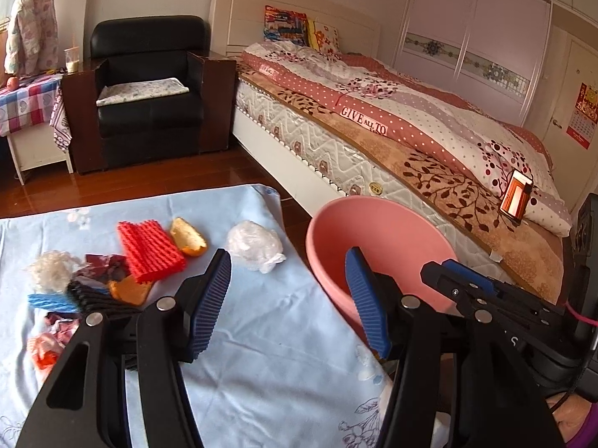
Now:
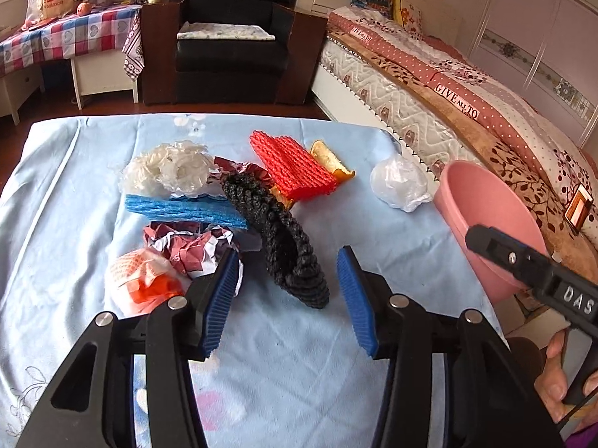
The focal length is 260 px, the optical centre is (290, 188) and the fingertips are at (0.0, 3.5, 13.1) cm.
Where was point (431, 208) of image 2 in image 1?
[296, 262]
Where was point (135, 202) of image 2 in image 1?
[33, 300]
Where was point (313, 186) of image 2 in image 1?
[159, 269]
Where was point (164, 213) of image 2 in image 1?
[50, 307]
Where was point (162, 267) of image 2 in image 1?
[50, 346]
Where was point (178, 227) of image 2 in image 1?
[63, 316]
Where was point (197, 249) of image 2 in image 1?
[68, 333]
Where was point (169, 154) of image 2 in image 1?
[44, 264]
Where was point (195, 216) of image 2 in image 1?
[66, 309]
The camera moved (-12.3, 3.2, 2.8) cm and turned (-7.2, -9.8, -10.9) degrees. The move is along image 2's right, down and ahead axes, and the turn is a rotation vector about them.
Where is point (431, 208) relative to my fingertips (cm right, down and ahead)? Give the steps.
In image 1: (296, 262)
Lens distortion: too large to triangulate
Depth by eye ≈ 27.9 cm
Right of the camera ≈ 17.1 cm
Down from the camera ≈ 2.3 cm
From the fingertips = (right, down, depth) - fingertips = (17.1, 2.3, 27.9) - (0.0, 3.5, 13.1) = (17.1, -1.2, 14.8) cm
Between the fingers? no
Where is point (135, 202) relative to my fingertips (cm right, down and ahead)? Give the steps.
In image 1: (33, 300)
Lens distortion: too large to triangulate
Depth by eye ≈ 15.4 cm
Right of the camera ≈ -10.5 cm
Down from the camera ≈ 0.9 cm
From the fingertips = (right, down, depth) - fingertips = (-10.5, 0.9, 15.4) - (0.0, 3.5, 13.1) = (-10.5, -2.6, 2.3) cm
Between the fingers? no
